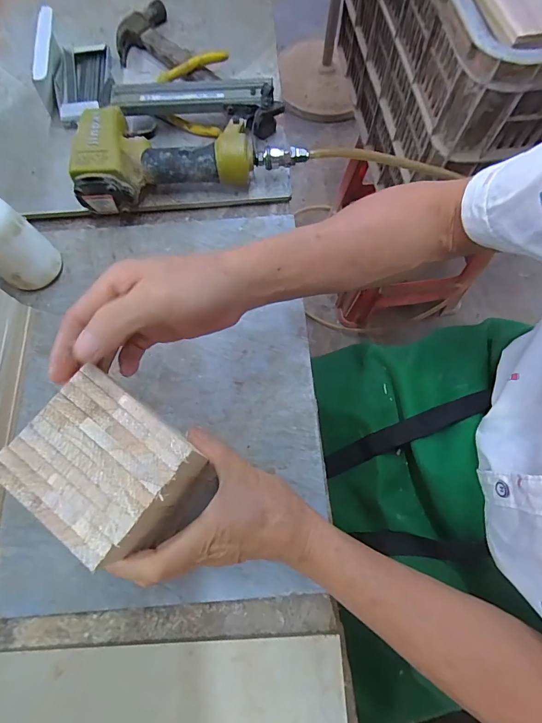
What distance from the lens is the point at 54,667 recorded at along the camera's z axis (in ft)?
0.991

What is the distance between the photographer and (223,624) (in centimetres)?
31.9

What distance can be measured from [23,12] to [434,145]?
62.9 centimetres

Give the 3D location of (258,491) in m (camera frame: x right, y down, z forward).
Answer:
(-0.009, 0.097, 0.271)

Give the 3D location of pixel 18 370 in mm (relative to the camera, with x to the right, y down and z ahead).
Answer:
(-261, 10, 376)

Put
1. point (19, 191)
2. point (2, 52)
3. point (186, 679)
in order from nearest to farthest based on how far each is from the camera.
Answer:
point (186, 679) → point (19, 191) → point (2, 52)

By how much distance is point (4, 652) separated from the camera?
30.6 cm

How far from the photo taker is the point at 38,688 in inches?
11.70

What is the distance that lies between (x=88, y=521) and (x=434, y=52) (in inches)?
24.80

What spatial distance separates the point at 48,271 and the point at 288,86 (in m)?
1.320

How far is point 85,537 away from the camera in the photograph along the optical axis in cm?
19.7

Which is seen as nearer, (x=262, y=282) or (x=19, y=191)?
(x=262, y=282)

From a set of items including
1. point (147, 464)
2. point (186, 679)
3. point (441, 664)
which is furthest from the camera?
point (186, 679)

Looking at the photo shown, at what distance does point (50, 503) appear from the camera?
202 mm

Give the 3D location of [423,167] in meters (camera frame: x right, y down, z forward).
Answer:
(0.184, -0.234, 0.439)

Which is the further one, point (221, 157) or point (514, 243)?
point (221, 157)

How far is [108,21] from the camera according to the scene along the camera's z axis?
0.524 m

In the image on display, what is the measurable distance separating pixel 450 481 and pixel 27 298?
49.4 centimetres

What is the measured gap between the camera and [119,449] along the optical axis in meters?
0.213

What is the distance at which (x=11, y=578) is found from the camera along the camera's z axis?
0.318m

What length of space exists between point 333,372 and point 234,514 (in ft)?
0.846

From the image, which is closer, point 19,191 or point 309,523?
point 309,523

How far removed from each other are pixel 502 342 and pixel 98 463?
42.3 cm
